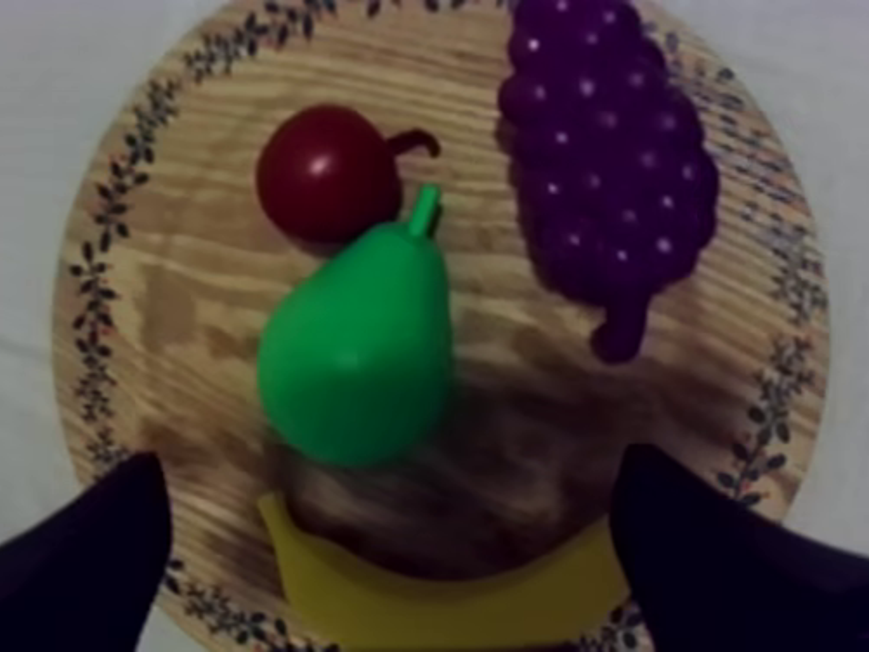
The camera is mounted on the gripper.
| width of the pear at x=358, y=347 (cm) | 6.2 |
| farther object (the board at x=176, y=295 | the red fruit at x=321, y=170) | board |
